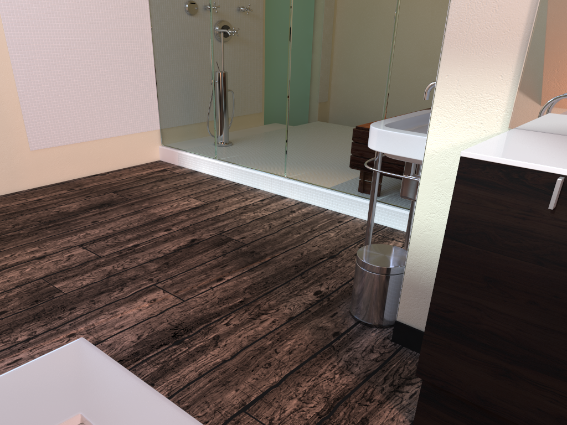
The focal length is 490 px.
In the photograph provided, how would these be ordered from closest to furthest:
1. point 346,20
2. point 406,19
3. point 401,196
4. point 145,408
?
point 145,408 < point 401,196 < point 406,19 < point 346,20

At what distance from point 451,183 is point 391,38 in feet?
4.50

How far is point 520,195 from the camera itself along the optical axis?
1.02 m

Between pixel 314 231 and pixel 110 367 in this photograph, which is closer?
pixel 110 367

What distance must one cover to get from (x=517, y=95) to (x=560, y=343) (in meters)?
0.64

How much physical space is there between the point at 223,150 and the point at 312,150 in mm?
824

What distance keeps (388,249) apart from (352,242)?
74cm

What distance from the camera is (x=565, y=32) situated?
3.90 feet

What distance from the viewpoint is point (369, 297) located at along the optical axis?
74.8 inches

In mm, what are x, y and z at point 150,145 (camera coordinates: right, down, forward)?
(-1100, -713, 4051)

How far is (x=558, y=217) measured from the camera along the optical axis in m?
0.99

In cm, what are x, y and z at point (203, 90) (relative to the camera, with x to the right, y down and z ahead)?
(-59, -104, 359)

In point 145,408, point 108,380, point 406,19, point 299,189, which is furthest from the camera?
point 299,189

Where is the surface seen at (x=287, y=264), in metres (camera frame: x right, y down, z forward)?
(0.02, 0.16, 2.43)

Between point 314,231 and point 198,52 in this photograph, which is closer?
point 314,231

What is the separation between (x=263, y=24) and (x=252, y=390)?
233cm

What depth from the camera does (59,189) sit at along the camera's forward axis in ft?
11.1

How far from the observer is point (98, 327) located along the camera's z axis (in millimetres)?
1908

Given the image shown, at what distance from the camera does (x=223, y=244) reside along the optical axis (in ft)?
8.63

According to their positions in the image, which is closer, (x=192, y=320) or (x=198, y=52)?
(x=192, y=320)

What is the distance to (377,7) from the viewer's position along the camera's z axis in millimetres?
2568

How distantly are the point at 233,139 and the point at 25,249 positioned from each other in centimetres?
161

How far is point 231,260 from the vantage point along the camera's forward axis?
8.08ft
